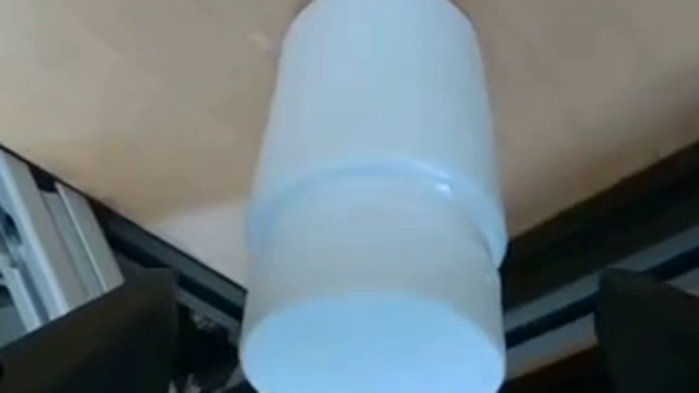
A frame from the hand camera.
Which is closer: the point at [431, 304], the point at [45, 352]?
the point at [45, 352]
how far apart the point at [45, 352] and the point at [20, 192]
0.107 m
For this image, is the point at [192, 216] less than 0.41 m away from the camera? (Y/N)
Y
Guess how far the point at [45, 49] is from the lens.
0.154 m
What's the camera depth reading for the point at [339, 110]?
0.117 m
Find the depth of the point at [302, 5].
0.143 m
